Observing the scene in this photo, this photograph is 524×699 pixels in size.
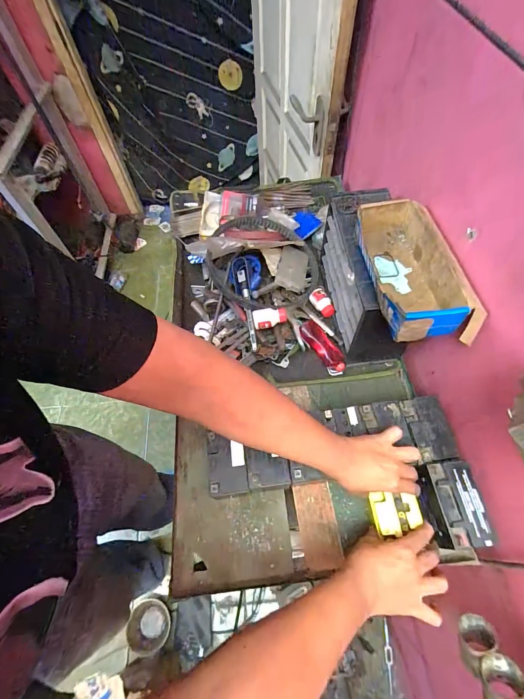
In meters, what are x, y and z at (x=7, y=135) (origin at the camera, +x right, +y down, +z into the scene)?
(-1.078, -0.908, 1.395)

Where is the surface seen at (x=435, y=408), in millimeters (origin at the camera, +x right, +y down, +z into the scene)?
(292, 98, 553)

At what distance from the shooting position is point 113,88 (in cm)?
162.4

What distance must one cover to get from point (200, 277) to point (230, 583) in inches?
25.39

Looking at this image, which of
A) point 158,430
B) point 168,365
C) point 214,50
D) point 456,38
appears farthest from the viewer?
point 214,50

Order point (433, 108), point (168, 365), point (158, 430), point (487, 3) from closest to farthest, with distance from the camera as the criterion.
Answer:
point (168, 365) → point (433, 108) → point (487, 3) → point (158, 430)

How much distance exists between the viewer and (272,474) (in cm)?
54.0

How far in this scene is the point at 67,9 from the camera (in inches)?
49.08

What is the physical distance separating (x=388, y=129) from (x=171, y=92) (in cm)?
160.6

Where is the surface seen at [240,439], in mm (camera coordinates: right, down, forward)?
(-27, 110, 405)

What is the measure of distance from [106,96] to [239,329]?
165.3cm

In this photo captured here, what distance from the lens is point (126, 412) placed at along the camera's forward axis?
1.439 m

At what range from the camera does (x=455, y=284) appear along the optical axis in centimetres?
48.9

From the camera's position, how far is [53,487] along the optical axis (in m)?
0.325

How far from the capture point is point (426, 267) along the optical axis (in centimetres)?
54.4

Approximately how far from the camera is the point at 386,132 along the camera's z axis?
797mm

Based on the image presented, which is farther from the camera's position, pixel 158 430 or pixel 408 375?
pixel 158 430

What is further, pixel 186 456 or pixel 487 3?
pixel 487 3

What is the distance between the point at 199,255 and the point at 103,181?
1.464m

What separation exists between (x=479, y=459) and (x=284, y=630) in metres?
0.412

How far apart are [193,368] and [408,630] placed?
1108 millimetres

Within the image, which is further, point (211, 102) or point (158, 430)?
point (211, 102)

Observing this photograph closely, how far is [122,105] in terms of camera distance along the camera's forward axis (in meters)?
1.708
